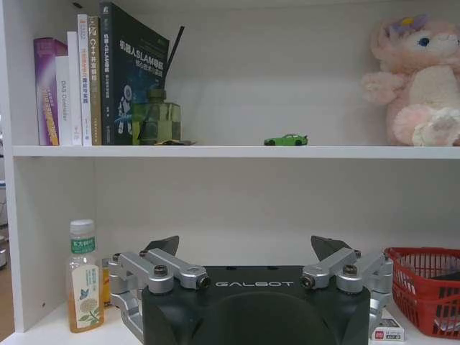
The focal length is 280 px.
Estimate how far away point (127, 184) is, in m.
0.727
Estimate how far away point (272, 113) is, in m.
0.669
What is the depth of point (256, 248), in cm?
70.4
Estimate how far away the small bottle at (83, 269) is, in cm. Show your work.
Physical size ≈ 20.8 cm
Opposite edges: (81, 220), (86, 330)
Size in the image = √((86 − 81)² + (330 − 220)²) = 110 px
Depth = focal length × physical size ÷ size in the image = 280 × 20.8 ÷ 110 = 52.9 cm
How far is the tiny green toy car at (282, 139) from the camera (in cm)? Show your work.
Physical size ≈ 7.9 cm
Opposite edges: (265, 139), (307, 139)
Size in the image = 307 − 265 = 42 px
Depth = focal length × physical size ÷ size in the image = 280 × 7.9 ÷ 42 = 52.7 cm
